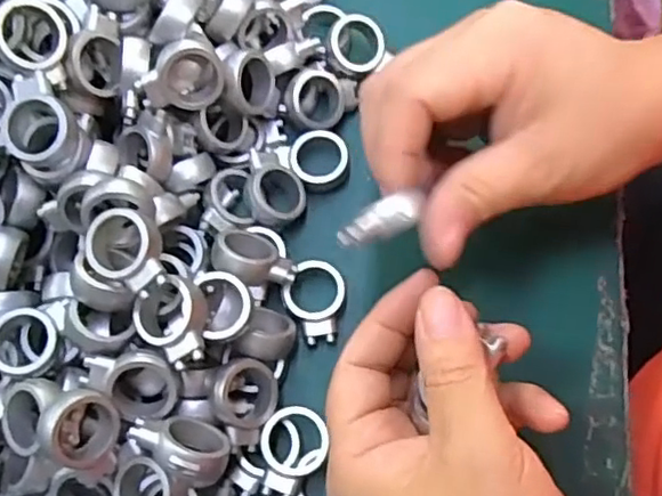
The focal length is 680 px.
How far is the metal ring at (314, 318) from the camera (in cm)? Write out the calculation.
Endpoints: (311, 259), (311, 346)
Physical size ~ 3.6 cm
Apparent size = 346 - 259 = 87 px
Distance = focal length * physical size / apparent size = 680 * 3.6 / 87 = 28.1 cm
